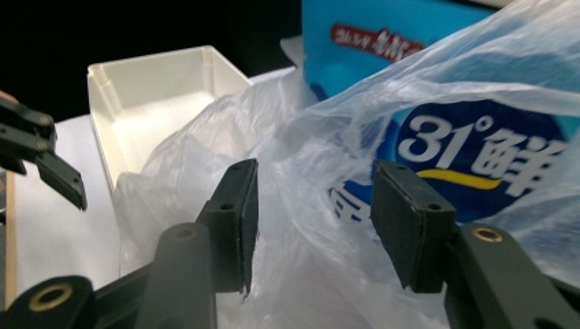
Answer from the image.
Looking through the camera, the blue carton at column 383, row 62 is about 0.13 meters away.
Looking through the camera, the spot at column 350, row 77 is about 0.15 meters away.
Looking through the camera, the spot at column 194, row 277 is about 0.05 meters away.
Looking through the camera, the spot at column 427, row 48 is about 0.12 meters away.
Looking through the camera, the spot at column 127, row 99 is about 0.48 meters away.
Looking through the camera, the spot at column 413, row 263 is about 0.07 meters away.
